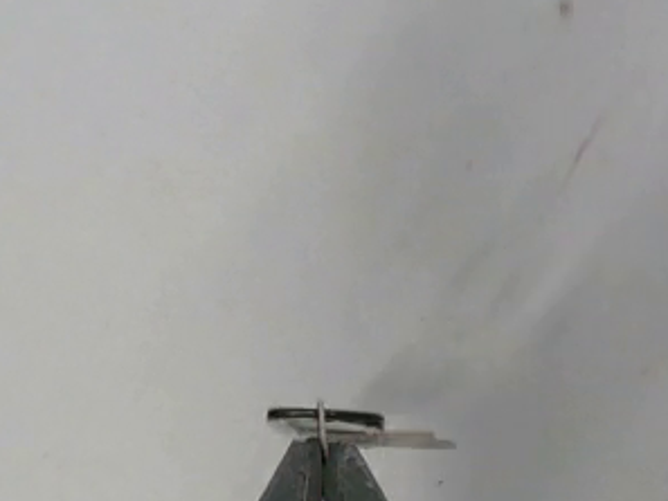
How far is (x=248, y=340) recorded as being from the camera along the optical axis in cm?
24.1

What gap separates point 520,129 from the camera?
0.765ft

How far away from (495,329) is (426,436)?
0.110 feet

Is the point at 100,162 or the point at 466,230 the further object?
the point at 100,162

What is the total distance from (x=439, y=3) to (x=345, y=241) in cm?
6.8

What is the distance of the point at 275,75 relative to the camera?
0.822ft

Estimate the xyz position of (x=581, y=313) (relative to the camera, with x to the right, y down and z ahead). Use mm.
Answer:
(63, 16, 223)

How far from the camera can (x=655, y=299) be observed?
219 millimetres

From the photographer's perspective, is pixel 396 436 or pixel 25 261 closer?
pixel 396 436

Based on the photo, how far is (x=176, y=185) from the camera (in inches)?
9.94

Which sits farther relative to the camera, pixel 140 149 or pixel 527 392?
pixel 140 149

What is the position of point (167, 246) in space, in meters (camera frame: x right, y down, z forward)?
(-0.047, -0.001, 0.251)

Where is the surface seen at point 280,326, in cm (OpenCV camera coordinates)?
(-1.5, 2.1, 24.0)

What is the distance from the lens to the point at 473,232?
0.232 m

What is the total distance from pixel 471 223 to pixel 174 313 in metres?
0.086

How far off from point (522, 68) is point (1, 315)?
0.164 m

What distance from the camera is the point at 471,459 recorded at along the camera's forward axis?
0.733 feet

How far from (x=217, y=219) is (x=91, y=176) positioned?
0.135 ft

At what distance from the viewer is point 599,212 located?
0.740 feet

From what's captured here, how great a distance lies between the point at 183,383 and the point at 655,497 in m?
0.128

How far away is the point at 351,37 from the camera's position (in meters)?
0.247
